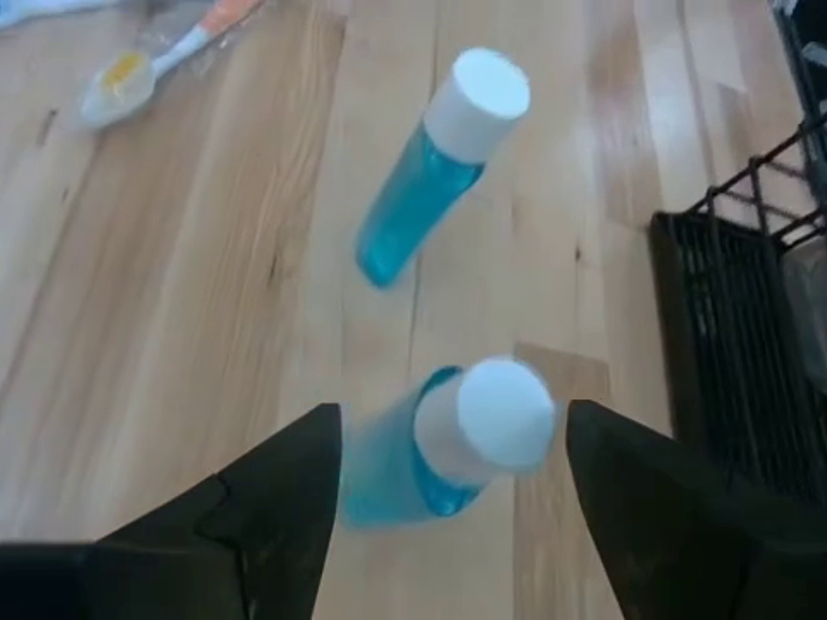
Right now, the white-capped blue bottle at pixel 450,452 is 8 millimeters from the gripper tips.
